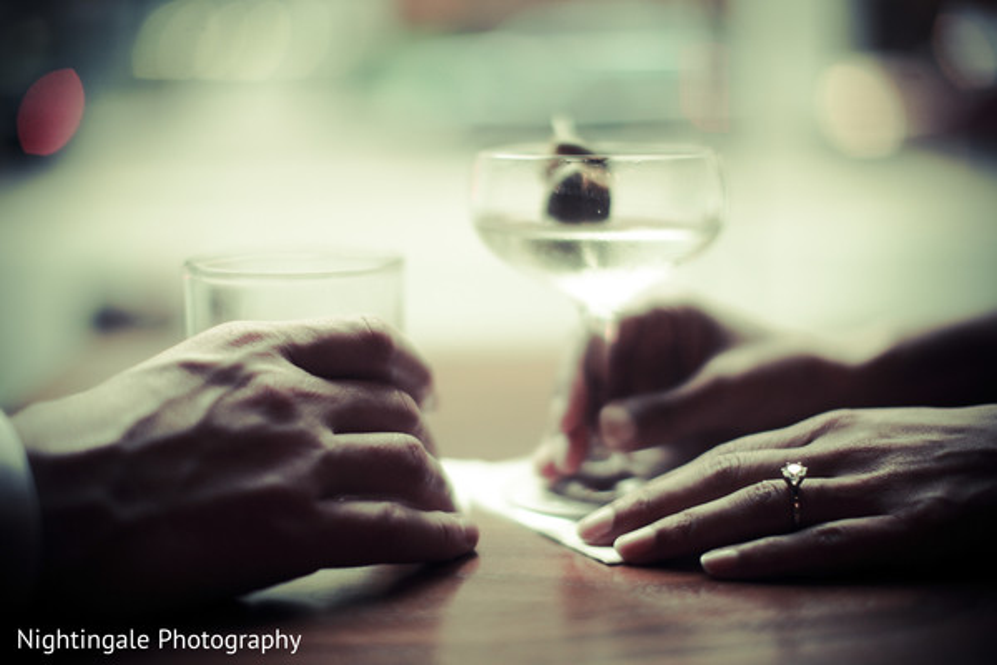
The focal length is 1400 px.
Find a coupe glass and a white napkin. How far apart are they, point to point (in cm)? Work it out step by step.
Coupe glass: pixel (597, 243), depth ~ 53.0 cm
White napkin: pixel (519, 499), depth ~ 53.0 cm
Difference across the image ~ 10.1 cm
Depth difference = 53.0 - 53.0 = 0.0 cm
Total distance = sqrt(difference across the image**2 + depth difference**2) = sqrt(10.1**2 + 0.0**2) = 10.1 cm
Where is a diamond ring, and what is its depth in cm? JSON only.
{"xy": [793, 484], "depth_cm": 46.8}
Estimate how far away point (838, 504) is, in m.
0.47
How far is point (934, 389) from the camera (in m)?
0.58
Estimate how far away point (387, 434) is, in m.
0.47
